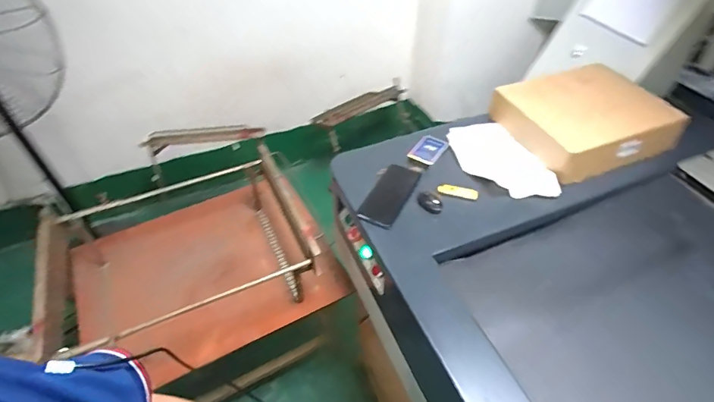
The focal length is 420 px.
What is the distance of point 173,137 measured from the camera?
142.7cm

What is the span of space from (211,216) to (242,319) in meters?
0.342

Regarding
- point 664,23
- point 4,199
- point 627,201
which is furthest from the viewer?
point 4,199

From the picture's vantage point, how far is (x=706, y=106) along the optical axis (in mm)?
1093

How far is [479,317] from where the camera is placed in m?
0.767

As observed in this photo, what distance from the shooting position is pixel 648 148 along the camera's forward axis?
3.017 feet

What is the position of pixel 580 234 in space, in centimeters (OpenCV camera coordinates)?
(45.6, 6.9, 86.0)

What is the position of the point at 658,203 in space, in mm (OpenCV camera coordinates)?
(626, 6, 877)

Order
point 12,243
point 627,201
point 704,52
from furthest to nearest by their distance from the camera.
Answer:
point 12,243
point 704,52
point 627,201

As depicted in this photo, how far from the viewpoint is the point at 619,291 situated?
80.0 centimetres

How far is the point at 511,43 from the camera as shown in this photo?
2.032m

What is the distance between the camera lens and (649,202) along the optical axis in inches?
34.69

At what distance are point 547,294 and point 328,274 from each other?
528mm

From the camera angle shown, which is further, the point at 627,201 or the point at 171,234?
the point at 171,234

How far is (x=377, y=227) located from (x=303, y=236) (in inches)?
7.69

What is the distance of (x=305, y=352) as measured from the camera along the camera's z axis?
4.580ft

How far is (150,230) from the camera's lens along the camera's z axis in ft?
3.998

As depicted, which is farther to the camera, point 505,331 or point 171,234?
point 171,234

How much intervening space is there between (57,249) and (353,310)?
0.862 metres

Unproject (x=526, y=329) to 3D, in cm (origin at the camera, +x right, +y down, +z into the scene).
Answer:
(30.9, 23.4, 76.9)

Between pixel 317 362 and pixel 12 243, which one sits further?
pixel 12 243

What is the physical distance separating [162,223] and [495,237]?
3.053 ft

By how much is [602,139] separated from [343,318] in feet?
3.082
